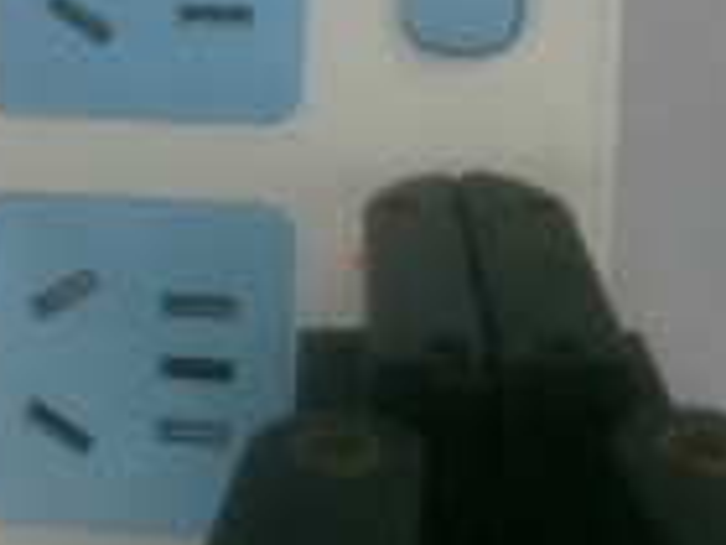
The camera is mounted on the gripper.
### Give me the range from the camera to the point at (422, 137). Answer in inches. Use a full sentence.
Seen from the camera, the point at (422, 137) lies at a depth of 4.4 inches.

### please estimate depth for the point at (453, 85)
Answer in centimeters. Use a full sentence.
The point at (453, 85) lies at roughly 11.0 centimeters from the camera.

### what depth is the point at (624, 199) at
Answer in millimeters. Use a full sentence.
From where the picture was taken, the point at (624, 199) is about 137 millimeters away.

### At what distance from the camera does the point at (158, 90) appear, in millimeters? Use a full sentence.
The point at (158, 90) sits 113 millimeters from the camera.

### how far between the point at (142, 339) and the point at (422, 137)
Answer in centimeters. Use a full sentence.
distance from the point at (142, 339) to the point at (422, 137) is roughly 3.5 centimeters

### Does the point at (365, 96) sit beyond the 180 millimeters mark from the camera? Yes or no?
No.

